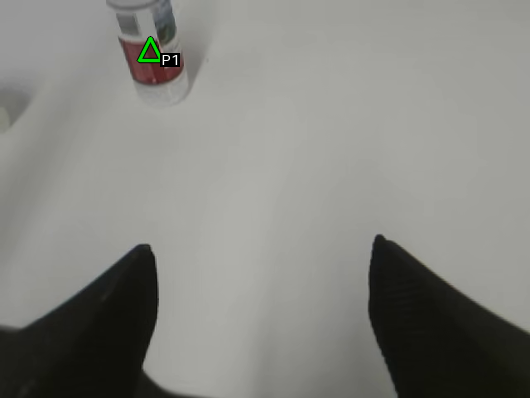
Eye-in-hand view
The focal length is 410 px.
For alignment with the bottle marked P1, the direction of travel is left.
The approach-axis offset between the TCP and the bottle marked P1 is thirty-four centimetres.
